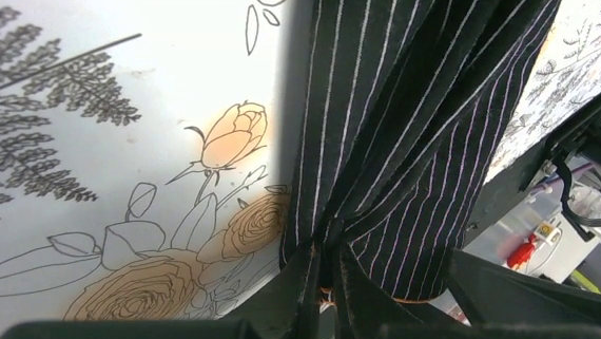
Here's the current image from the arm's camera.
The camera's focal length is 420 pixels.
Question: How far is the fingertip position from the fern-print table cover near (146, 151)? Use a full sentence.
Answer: The distance separating the fern-print table cover near (146, 151) from the fingertips is 8.0 cm.

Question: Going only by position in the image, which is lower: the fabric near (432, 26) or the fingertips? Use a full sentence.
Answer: In the image, the fingertips appear lower than the fabric near (432, 26).

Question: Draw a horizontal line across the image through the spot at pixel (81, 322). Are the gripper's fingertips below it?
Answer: No.

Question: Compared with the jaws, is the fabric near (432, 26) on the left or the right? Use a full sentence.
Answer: Relative to my fingers, the fabric near (432, 26) is on my right.

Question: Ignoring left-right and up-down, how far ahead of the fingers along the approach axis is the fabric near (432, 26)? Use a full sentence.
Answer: Moving straight along its axis, the tool tip reaches the level of the fabric near (432, 26) after 2.0 cm.

